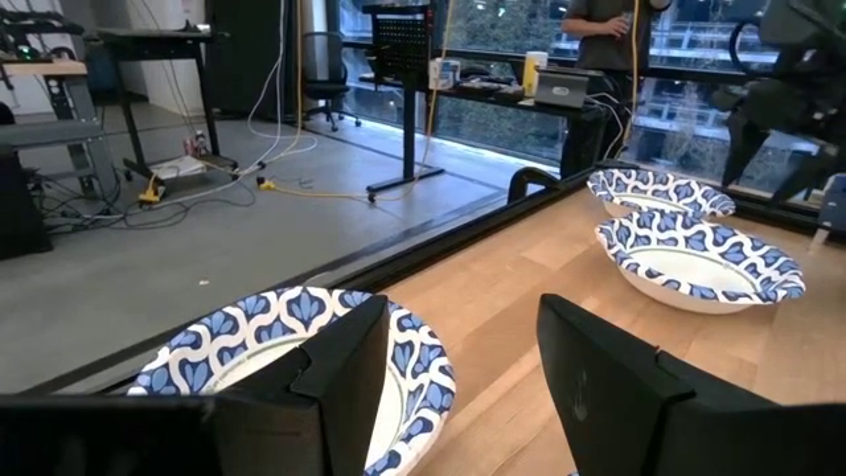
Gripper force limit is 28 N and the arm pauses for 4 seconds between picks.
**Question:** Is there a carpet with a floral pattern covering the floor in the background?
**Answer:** No, it's bare.

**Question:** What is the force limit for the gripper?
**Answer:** 28 N

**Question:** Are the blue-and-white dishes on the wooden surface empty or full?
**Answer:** They look empty.

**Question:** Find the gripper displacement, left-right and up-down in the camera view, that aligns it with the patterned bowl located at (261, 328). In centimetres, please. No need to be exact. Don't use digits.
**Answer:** Thirteen centimetres to the left, eleven centimetres down

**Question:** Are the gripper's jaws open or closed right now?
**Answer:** Open.

